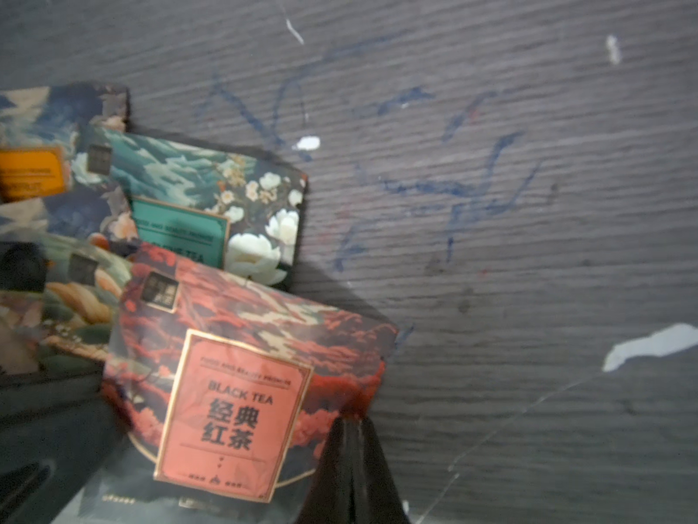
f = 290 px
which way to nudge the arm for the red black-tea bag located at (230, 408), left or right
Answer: left
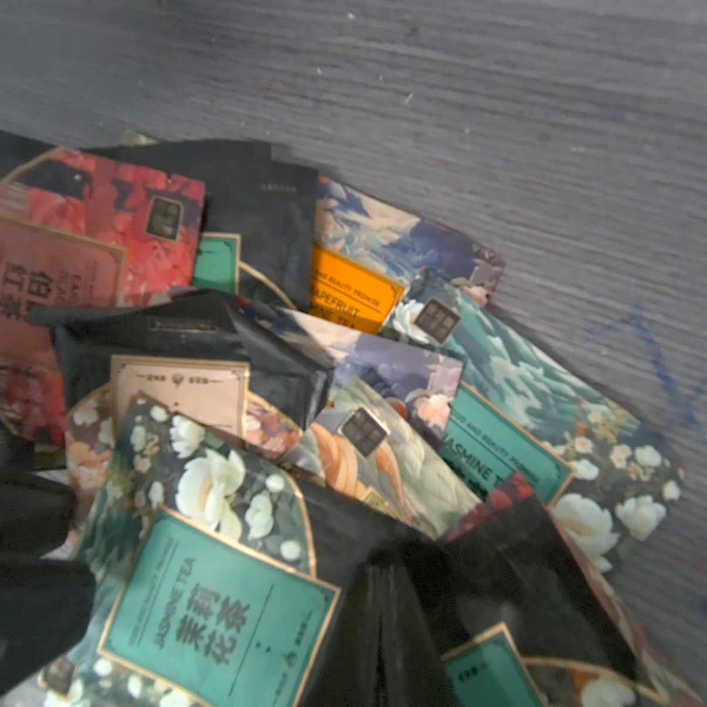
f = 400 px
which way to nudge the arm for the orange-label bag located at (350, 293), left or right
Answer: left
